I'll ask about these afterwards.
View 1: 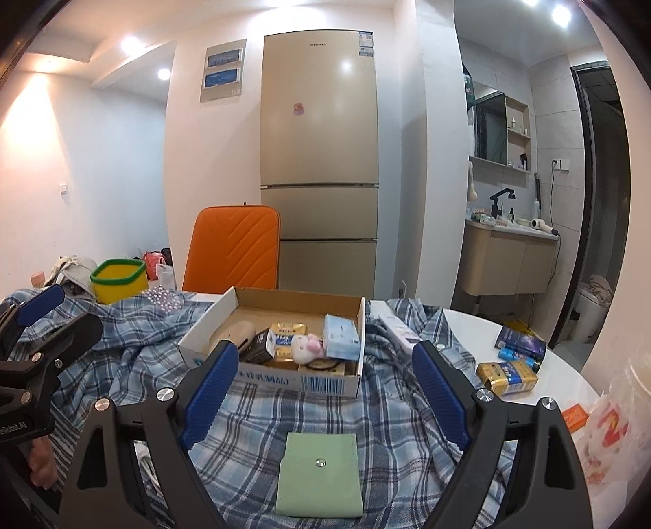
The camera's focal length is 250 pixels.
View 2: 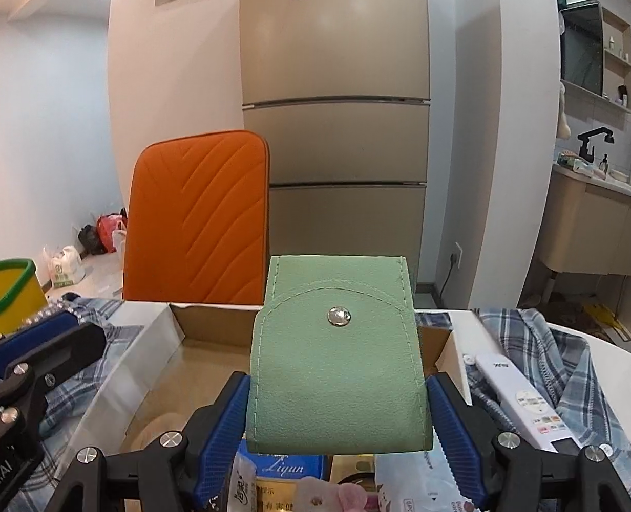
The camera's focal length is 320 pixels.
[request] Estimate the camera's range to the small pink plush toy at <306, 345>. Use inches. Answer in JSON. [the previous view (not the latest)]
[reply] {"result_in": 11}
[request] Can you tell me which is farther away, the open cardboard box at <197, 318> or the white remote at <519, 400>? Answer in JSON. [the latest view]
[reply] {"result": "open cardboard box"}
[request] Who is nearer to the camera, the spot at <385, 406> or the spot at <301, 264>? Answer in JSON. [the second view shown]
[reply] {"result": "spot at <385, 406>"}
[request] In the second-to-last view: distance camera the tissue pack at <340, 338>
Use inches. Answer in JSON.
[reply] {"result_in": 11}
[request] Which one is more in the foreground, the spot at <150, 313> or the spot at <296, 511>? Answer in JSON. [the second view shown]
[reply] {"result": "spot at <296, 511>"}
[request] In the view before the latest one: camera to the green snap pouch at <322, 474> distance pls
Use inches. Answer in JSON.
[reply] {"result_in": 7}
